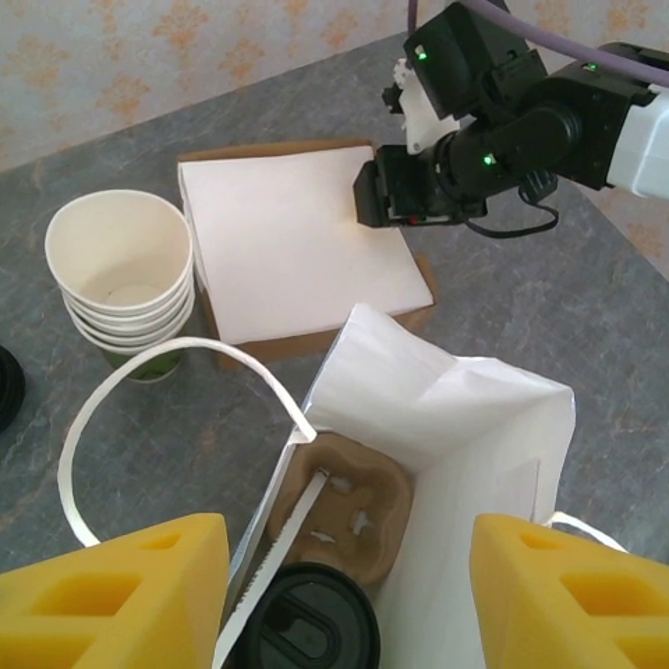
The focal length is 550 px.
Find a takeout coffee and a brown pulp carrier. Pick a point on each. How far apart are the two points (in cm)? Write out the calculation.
Takeout coffee: pixel (308, 632), depth ≈ 31.7 cm
Brown pulp carrier: pixel (363, 509), depth ≈ 46.7 cm
Offset across the image ≈ 4.5 cm
Depth offset = 46.7 − 31.7 = 15.0 cm
Straight-line distance = √(offset across the image² + depth offset²) = √(4.5² + 15.0²) = 15.7 cm
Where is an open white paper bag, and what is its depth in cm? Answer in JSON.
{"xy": [488, 462], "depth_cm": 31.5}
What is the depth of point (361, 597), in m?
0.33
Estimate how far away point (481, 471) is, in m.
0.32
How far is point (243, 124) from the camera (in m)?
0.63
